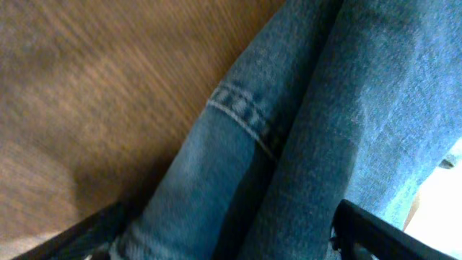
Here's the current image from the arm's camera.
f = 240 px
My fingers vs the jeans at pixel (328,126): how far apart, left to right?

right: 1.4 inches

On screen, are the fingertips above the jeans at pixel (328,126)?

no

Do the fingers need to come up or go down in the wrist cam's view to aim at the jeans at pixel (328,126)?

up

